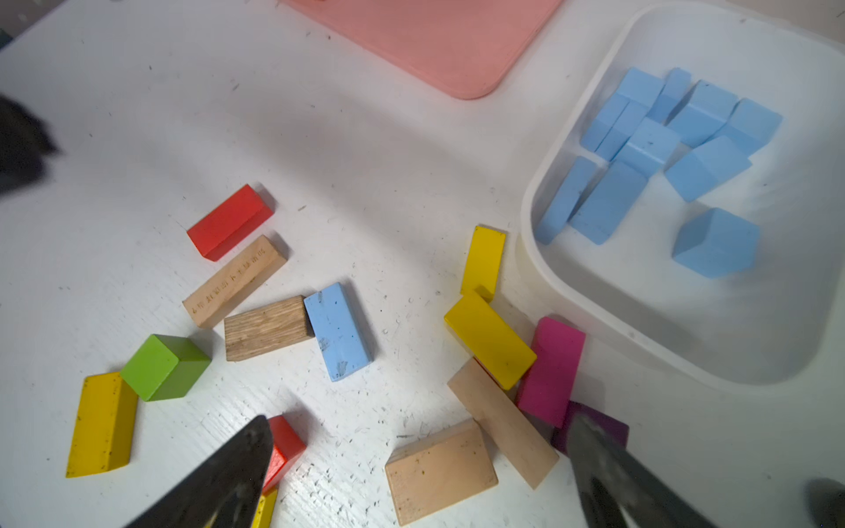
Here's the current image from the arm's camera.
- Printed on a clear overhead transparency and flipped over, which side of the brown block at x=438, y=470 would the light blue block at x=603, y=211 show up on, right or left?
- Left
- Using clock directions with 12 straight ahead, is the light blue block at x=603, y=211 nearer 3 o'clock or 9 o'clock for someone behind the camera facing the same way?
- 3 o'clock
